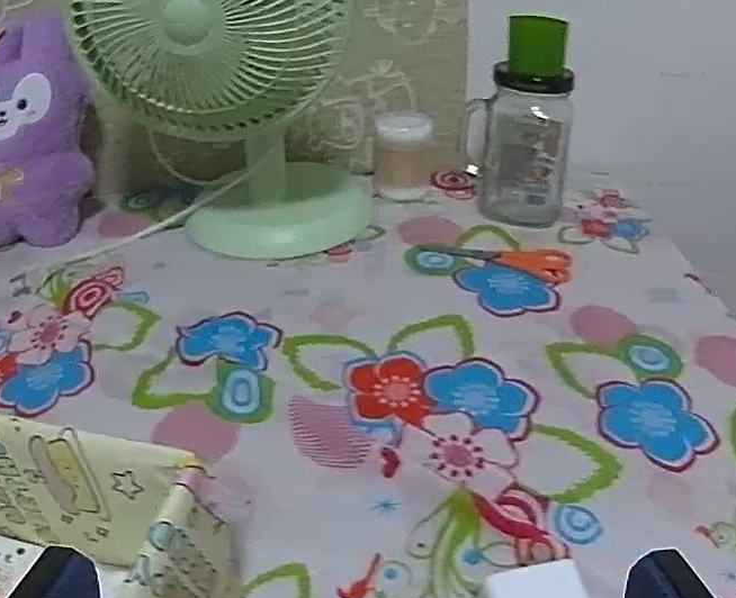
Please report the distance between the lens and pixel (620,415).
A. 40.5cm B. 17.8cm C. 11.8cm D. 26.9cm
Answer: A
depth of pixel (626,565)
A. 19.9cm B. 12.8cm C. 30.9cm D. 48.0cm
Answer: C
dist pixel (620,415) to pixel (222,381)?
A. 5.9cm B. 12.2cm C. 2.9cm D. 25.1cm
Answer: D
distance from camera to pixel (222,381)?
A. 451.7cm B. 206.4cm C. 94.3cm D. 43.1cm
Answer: D
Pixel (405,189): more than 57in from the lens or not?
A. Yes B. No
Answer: B
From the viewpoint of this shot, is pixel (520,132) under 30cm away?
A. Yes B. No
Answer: B
